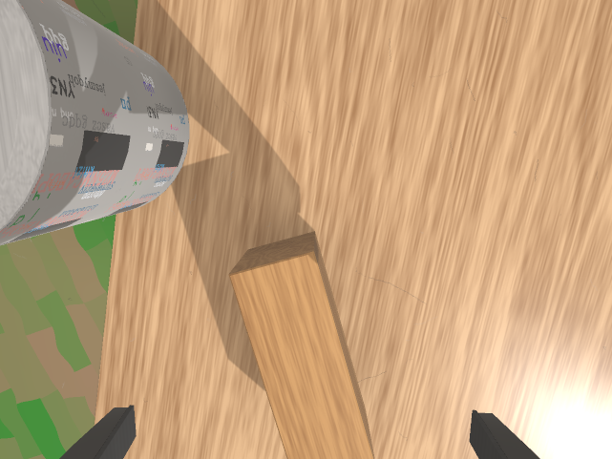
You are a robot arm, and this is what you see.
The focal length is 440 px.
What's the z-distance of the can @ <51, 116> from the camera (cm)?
Around 9.2 centimetres

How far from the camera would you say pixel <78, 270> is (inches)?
Around 8.2 inches

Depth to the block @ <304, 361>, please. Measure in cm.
Around 16.3 centimetres

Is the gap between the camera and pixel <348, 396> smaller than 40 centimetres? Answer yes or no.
Yes

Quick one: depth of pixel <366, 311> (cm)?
Around 20.6 centimetres

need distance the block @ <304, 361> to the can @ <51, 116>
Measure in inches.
Around 4.5 inches

